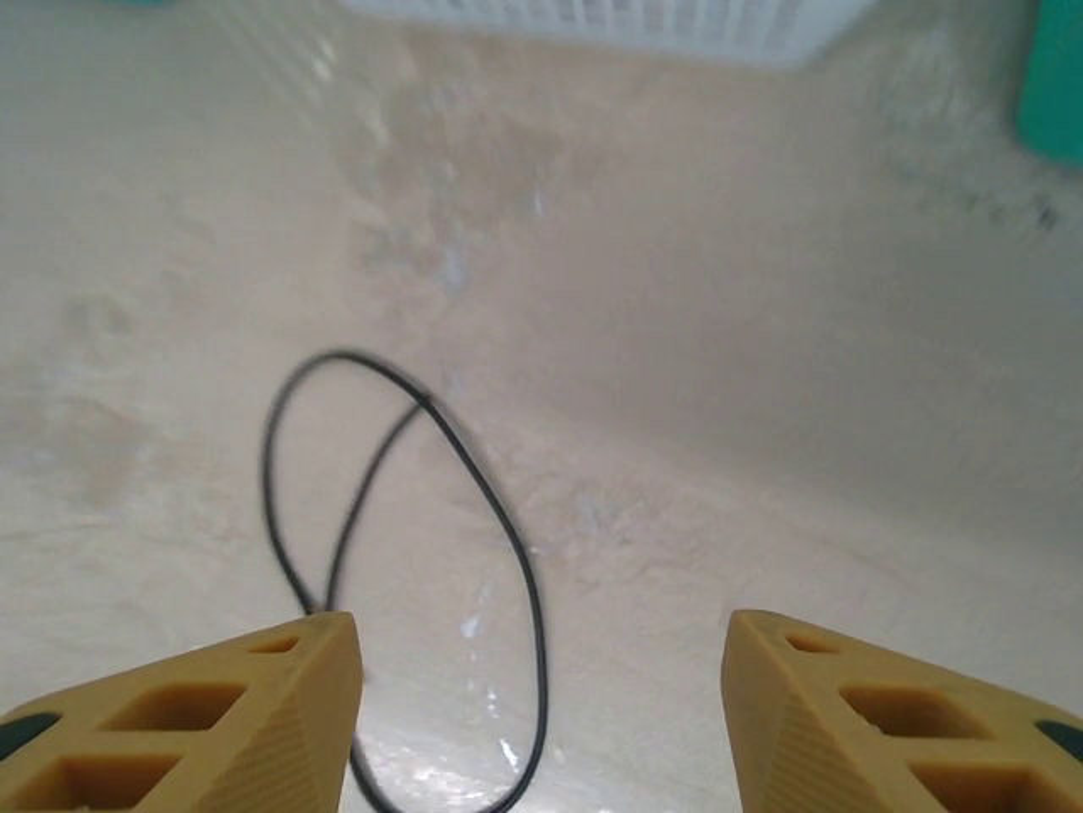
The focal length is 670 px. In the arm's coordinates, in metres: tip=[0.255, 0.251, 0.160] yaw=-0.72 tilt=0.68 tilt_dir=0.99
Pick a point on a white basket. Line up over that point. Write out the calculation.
White basket: pixel (757, 33)
Where the gripper would land: (590, 580)
Error right in the picture ≈ 0.059 m
Error up in the picture ≈ 0.177 m
Picture right, in the arm's axes = (cos(yaw), sin(yaw)) = (cos(-0.72), sin(-0.72)) = (0.752, -0.659)
Picture up, in the arm's axes = (-sin(yaw), cos(yaw)) = (0.659, 0.752)
Move = error right · picture right + error up · picture up = 0.059 · (0.752, -0.659) + 0.177 · (0.659, 0.752) = (0.161, 0.094) m
Target = tip + move = (0.255, 0.251) + (0.161, 0.094) = (0.416, 0.345) m
Length of the move = √(0.161² + 0.094²) = 0.186 m
Already lined up (within 0.02 m)? 0.186 ≥ 0.02, so no
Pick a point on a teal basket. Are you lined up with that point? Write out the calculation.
Teal basket: pixel (1051, 102)
Where the gripper would land: (590, 580)
Error right in the picture ≈ 0.153 m
Error up in the picture ≈ 0.153 m
Picture right, in the arm's axes = (cos(yaw), sin(yaw)) = (cos(-0.72), sin(-0.72)) = (0.752, -0.659)
Picture up, in the arm's axes = (-sin(yaw), cos(yaw)) = (0.659, 0.752)
Move = error right · picture right + error up · picture up = 0.153 · (0.752, -0.659) + 0.153 · (0.659, 0.752) = (0.216, 0.014) m
Target = tip + move = (0.255, 0.251) + (0.216, 0.014) = (0.471, 0.265) m
Length of the move = √(0.216² + 0.014²) = 0.216 m
Lined up (within 0.02 m)? 0.216 ≥ 0.02, so no
